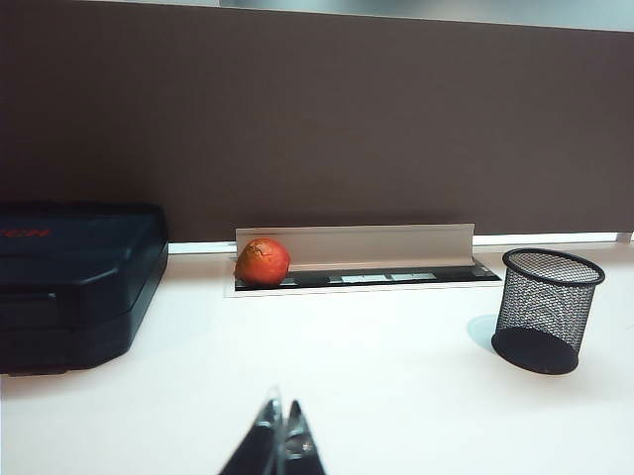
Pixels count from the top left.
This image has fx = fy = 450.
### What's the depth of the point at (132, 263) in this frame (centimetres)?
45.4 centimetres.

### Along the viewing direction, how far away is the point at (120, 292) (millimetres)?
421 millimetres.

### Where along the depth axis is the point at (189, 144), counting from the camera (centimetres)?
62.5 centimetres.

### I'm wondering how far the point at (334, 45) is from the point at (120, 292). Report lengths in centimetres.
41.6 centimetres.

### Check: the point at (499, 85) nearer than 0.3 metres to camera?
No.

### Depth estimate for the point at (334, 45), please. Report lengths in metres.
0.608 metres.

